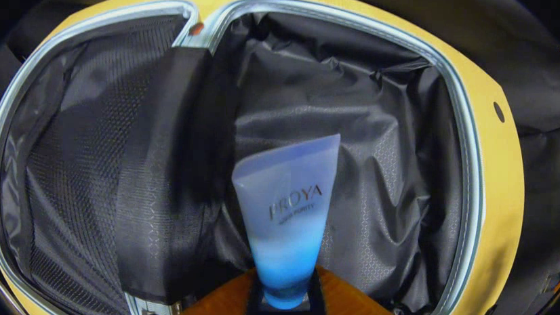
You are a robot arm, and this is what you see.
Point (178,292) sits 8.0 cm from the camera.
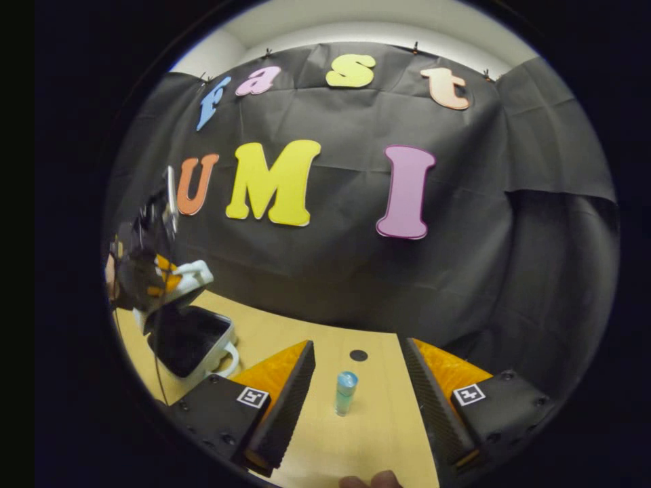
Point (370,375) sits 49.4 cm from the camera.
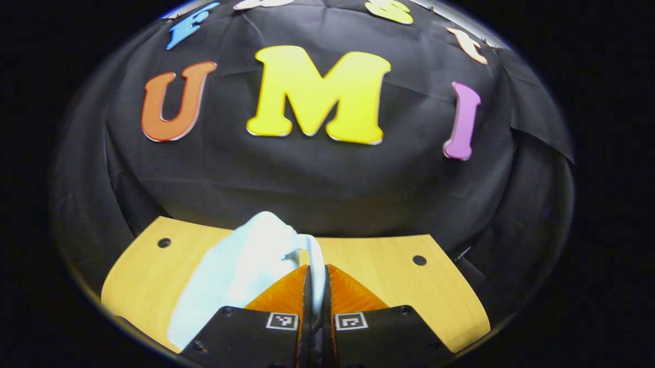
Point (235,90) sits 34.1 cm from the camera.
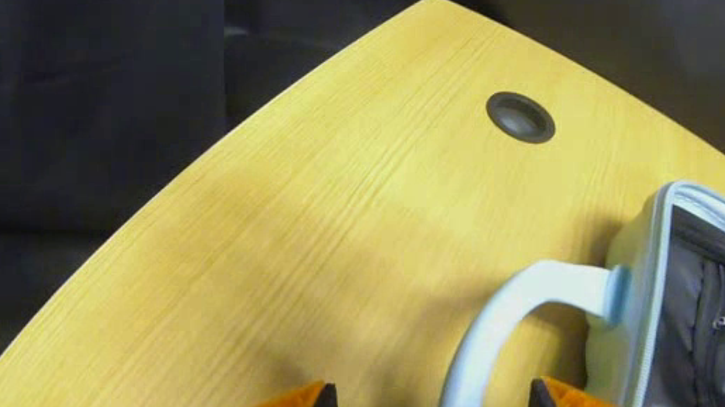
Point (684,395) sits 14.4 cm from the camera.
